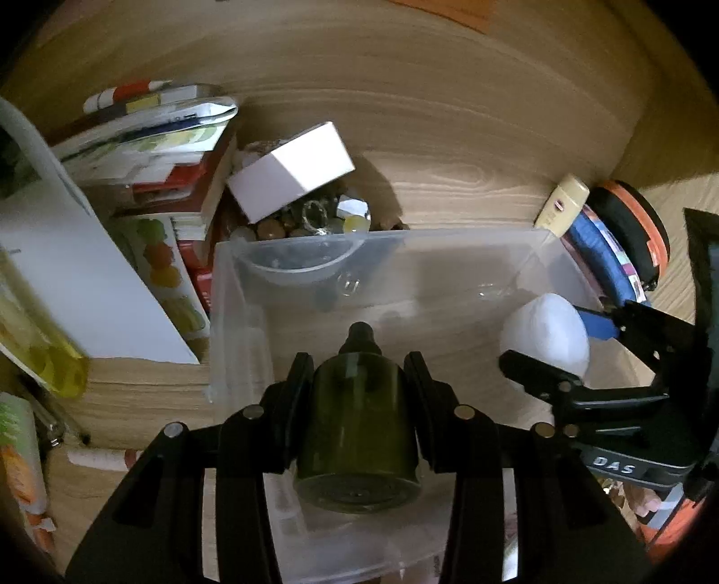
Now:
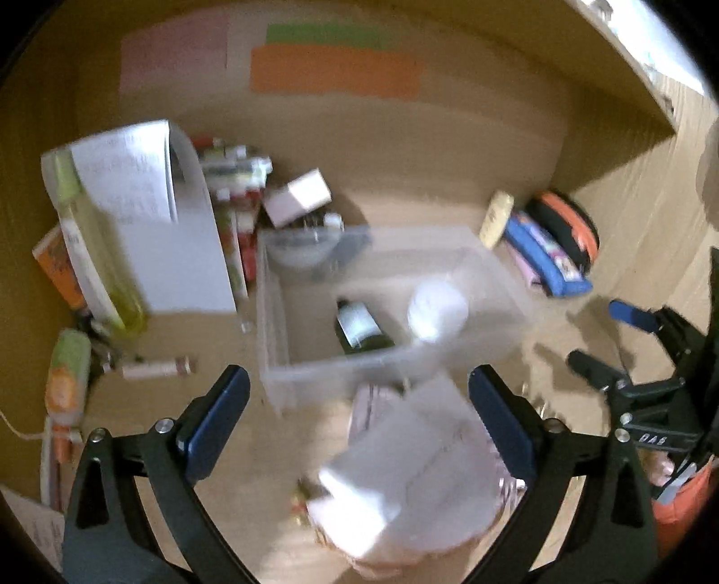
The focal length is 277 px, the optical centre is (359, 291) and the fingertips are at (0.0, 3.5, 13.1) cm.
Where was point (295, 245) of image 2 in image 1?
[287, 258]
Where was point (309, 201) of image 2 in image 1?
[312, 175]
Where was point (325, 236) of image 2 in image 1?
[338, 241]
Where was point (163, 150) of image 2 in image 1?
out of view
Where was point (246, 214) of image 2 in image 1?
[188, 212]
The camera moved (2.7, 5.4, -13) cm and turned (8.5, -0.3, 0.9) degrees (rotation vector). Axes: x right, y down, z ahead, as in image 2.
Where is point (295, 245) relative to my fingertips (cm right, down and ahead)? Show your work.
Same point in image 1: (287, 258)
Lens distortion: small
Corrected for the turn = (287, 258) rotated by (-8.5, 0.3, -0.9) degrees = (289, 300)
Shift in y = 300 − 245 = 55 px
Pixels from centre = 300 − 291 = 9 px
Depth = (focal length × move down − pixels from centre × move ahead) / shift = (277 × 5.4 − 9 × (-13)) / 55 = (1495.8 − (-117)) / 55 = 1612.8 / 55 = 29.3 cm
Right of the camera ≈ -7.1 cm
Down from the camera ≈ -5.0 cm
From the fingertips = (right, down, depth) − fingertips = (-7.1, -5.0, 29.3) − (0.0, 3.5, 13.1) = (-7.1, -8.5, 16.2) cm
Is that point where the fingertips would close? no
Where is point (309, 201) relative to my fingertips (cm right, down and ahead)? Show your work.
Same point in image 1: (312, 175)
Lens distortion: small
Corrected for the turn = (312, 175) rotated by (-8.5, 0.3, -0.9) degrees = (314, 222)
Shift in y = 222 − 201 = 21 px
Pixels from centre = 222 − 291 = -69 px
Depth = (focal length × move down − pixels from centre × move ahead) / shift = (277 × 5.4 − (-69) × (-13)) / 21 = (1495.8 − 897) / 21 = 598.8 / 21 = 28.5 cm
Right of the camera ≈ -5.4 cm
Down from the camera ≈ -9.7 cm
From the fingertips = (right, down, depth) − fingertips = (-5.4, -9.7, 28.5) − (0.0, 3.5, 13.1) = (-5.4, -13.2, 15.4) cm
Is that point where the fingertips would close? no
